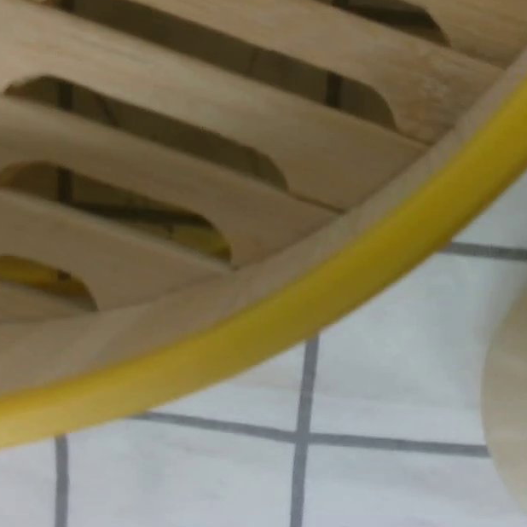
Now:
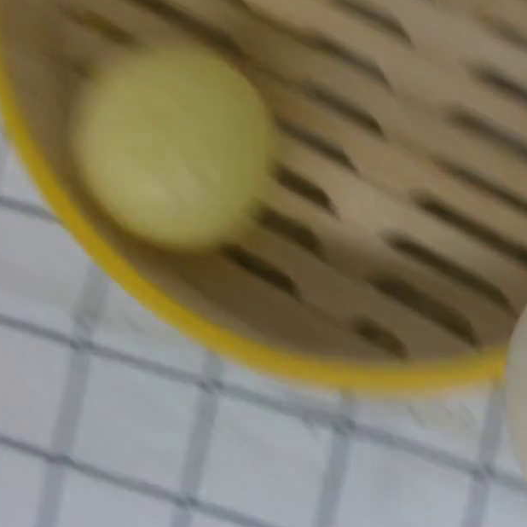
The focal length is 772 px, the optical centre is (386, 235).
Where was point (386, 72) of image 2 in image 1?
out of view
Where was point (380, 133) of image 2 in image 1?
out of view
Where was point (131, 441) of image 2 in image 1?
out of view
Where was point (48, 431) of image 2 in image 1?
out of view
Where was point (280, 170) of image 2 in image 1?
out of view
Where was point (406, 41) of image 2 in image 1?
out of view
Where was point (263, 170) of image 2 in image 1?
out of view
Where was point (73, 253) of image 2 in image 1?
out of view
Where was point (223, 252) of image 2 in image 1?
out of view
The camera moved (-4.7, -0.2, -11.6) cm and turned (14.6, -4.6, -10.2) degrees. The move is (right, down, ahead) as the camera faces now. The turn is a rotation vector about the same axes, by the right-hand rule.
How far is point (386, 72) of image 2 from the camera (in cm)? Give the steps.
In image 1: out of view, so can't triangulate
Depth ~ 24.4 cm
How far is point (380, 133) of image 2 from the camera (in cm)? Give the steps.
In image 1: out of view, so can't triangulate
Depth ~ 24.6 cm
